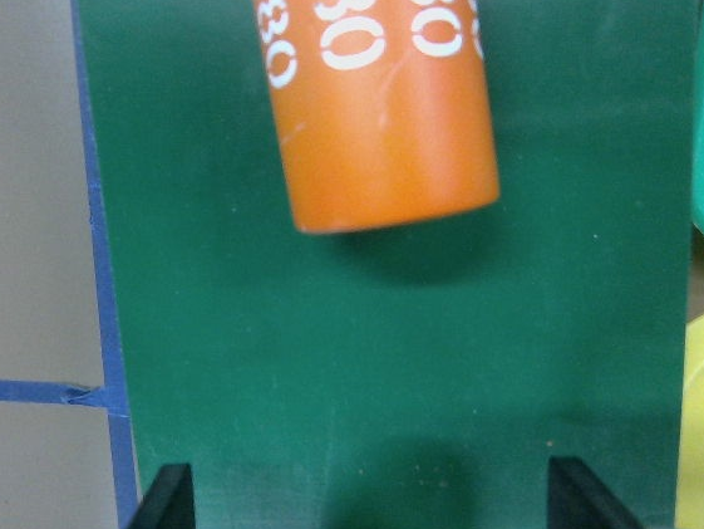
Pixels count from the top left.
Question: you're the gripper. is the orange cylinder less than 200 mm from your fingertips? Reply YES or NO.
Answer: YES

